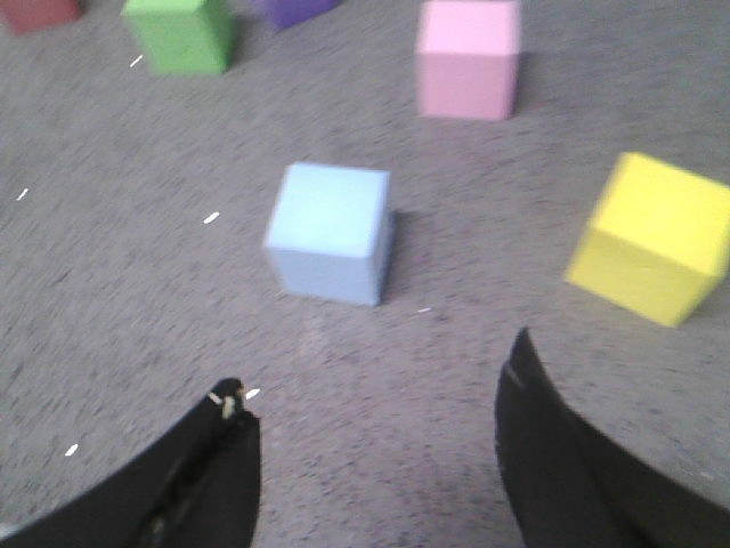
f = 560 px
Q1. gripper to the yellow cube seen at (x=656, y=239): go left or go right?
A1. right

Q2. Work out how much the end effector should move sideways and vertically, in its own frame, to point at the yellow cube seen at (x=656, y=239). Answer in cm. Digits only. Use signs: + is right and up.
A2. (14.6, -2.0)

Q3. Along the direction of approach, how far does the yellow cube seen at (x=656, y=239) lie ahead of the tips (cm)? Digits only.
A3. 17.7

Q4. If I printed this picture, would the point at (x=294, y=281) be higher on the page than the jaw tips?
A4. yes

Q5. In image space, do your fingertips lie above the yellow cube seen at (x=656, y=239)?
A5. no

